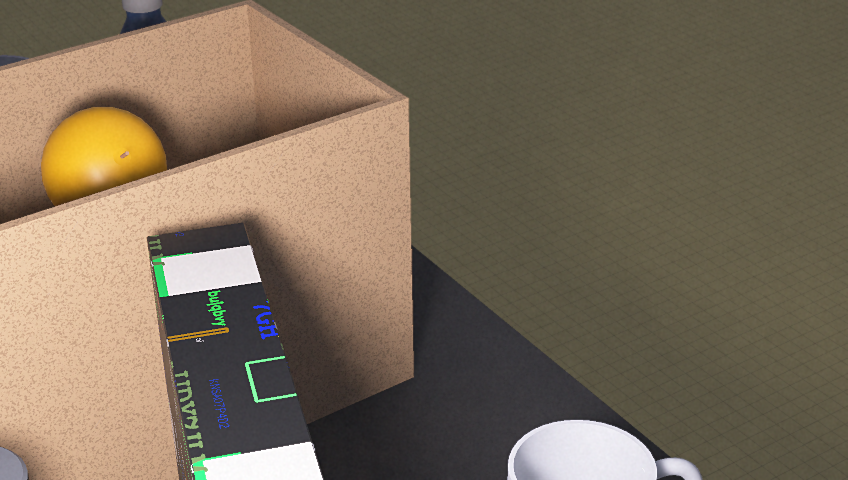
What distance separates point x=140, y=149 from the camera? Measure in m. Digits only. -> 0.909
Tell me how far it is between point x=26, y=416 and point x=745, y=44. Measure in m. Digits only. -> 2.556
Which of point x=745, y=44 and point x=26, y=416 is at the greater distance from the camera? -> point x=745, y=44
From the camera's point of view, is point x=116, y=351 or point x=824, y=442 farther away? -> point x=824, y=442
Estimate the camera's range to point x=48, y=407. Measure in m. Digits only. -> 0.843
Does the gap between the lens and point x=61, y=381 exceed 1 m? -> no
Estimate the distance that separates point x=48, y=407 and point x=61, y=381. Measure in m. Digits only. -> 0.018
